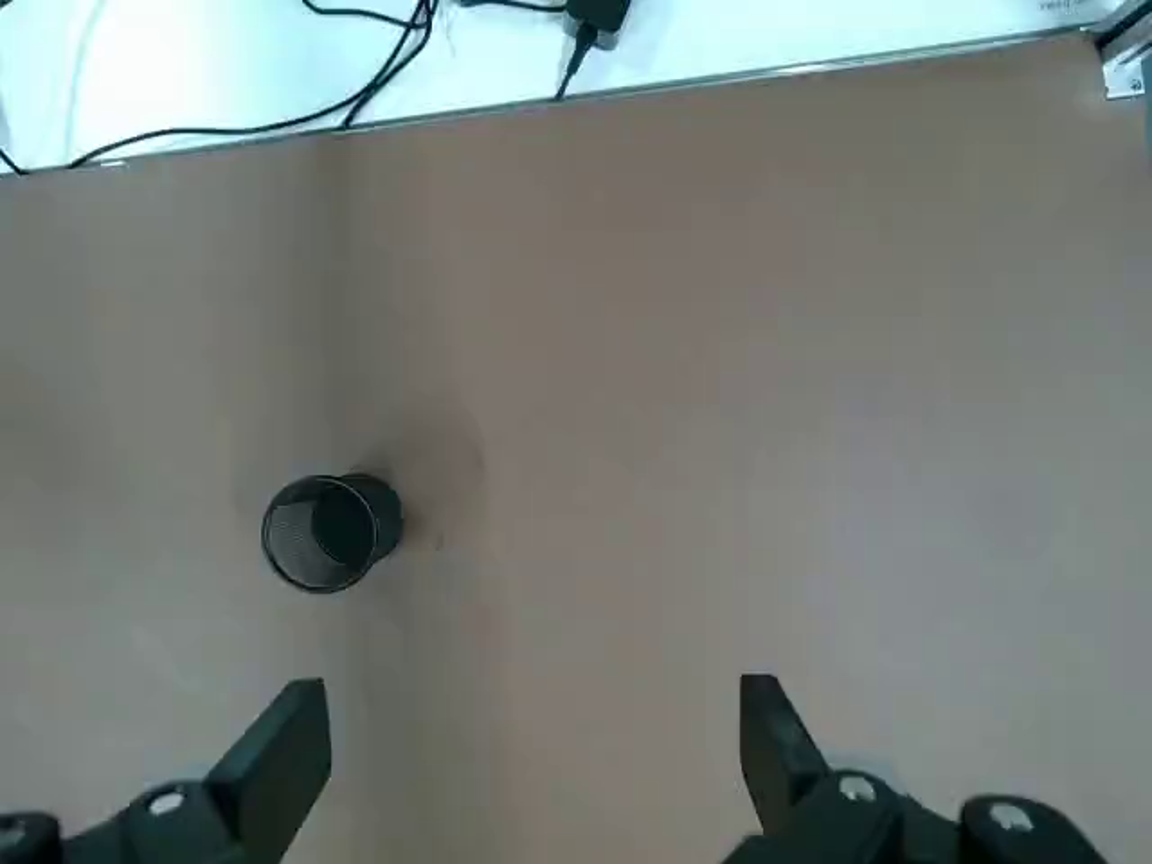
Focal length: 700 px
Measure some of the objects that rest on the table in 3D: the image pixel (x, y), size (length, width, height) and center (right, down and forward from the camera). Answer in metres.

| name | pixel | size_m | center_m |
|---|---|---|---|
| black mesh pen holder | [321, 533] | [0.099, 0.090, 0.082] | [-0.196, 0.076, 0.580] |

